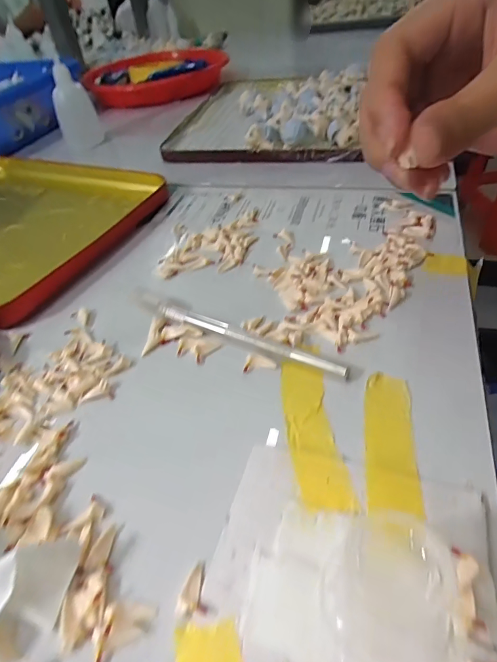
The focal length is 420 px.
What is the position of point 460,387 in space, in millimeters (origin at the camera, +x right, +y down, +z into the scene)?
(99, 26, 196)

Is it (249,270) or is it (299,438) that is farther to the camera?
(249,270)

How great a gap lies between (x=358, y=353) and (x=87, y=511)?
0.143 metres

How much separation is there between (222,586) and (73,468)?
8.3cm

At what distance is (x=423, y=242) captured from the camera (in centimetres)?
27.7

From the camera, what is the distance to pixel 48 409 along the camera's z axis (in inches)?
8.13

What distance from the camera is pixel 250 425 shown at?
7.58 inches

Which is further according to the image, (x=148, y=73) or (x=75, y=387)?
(x=148, y=73)

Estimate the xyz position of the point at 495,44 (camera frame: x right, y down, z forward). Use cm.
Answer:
(9.6, -11.1, 16.3)

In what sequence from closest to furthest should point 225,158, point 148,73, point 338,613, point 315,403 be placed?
point 338,613 → point 315,403 → point 225,158 → point 148,73

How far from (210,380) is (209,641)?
0.111m

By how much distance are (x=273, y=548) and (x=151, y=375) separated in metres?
0.109

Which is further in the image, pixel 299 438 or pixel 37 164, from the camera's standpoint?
pixel 37 164

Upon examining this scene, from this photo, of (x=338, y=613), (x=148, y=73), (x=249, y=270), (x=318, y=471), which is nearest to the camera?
(x=338, y=613)

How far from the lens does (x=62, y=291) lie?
0.287 meters

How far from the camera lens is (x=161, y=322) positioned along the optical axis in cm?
24.3

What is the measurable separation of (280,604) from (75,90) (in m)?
0.515

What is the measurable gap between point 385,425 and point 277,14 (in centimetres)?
104.5

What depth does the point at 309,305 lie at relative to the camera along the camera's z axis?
24.6cm

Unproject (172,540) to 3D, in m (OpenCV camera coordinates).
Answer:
(-0.029, 0.079, 0.159)

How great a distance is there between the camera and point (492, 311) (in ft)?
3.685

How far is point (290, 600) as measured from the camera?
0.444 ft

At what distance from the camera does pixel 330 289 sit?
253 millimetres
